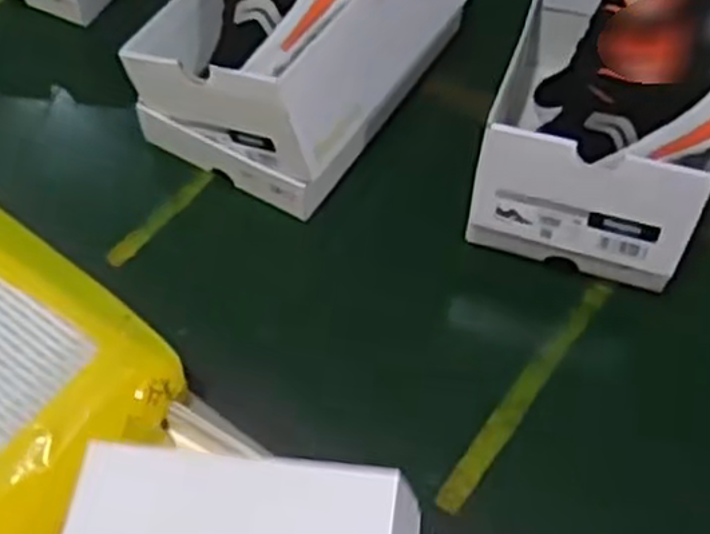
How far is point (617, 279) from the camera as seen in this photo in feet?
2.789

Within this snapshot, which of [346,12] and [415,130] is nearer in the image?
[346,12]

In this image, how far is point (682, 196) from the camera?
73.1 centimetres

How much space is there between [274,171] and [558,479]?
362mm

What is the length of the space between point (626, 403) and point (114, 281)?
458mm

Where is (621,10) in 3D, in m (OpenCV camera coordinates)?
(0.221, -0.214, 0.814)

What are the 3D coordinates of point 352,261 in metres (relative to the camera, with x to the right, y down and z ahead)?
(-0.003, -0.005, 0.897)

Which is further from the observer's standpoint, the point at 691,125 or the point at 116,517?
the point at 691,125

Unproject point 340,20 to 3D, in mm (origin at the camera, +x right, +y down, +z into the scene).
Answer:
(-12, -205, 794)

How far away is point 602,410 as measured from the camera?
0.845 meters

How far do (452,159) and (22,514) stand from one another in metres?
0.500

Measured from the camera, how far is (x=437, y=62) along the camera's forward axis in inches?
38.72

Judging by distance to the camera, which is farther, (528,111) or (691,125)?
(528,111)

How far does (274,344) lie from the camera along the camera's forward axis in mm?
881

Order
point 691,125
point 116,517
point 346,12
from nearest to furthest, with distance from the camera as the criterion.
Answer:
point 116,517 → point 691,125 → point 346,12

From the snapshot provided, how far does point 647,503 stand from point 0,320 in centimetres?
55.0

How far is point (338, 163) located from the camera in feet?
2.905

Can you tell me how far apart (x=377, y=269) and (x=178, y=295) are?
0.188 metres

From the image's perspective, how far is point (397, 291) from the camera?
0.905 metres

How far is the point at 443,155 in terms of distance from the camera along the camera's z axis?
0.916 m

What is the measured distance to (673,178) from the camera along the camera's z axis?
0.727m

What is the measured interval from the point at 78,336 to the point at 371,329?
29.0cm

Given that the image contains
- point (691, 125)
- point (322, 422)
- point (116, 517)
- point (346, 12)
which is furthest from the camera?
point (322, 422)
